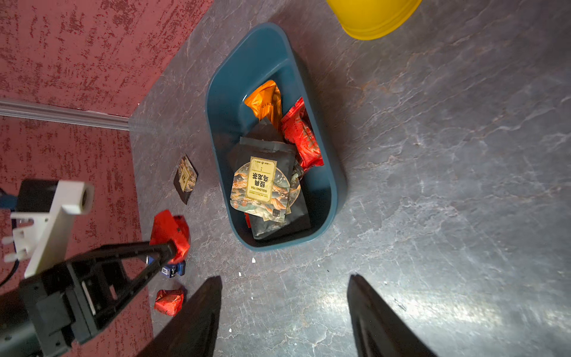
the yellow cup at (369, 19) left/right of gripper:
right
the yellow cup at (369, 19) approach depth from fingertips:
17.5 centimetres
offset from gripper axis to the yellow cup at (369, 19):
right by 8.4 centimetres and up by 12.7 centimetres
